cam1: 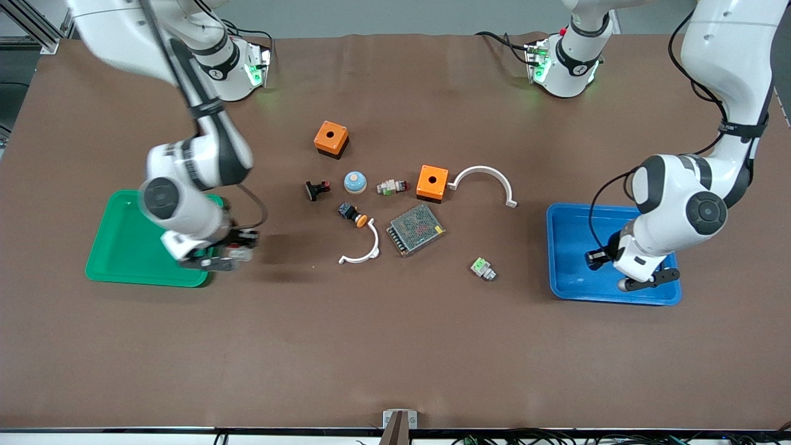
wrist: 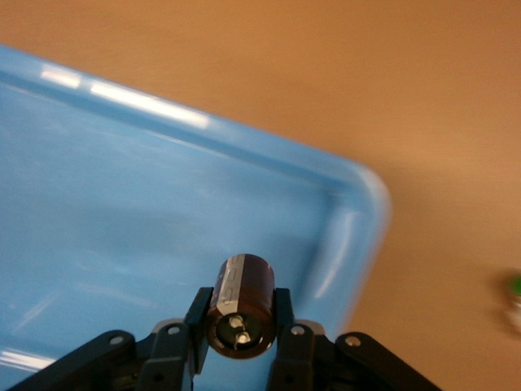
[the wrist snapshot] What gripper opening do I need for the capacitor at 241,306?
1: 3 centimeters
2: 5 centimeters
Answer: 1
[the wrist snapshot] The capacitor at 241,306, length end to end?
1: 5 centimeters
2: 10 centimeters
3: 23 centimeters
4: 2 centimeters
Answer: 1
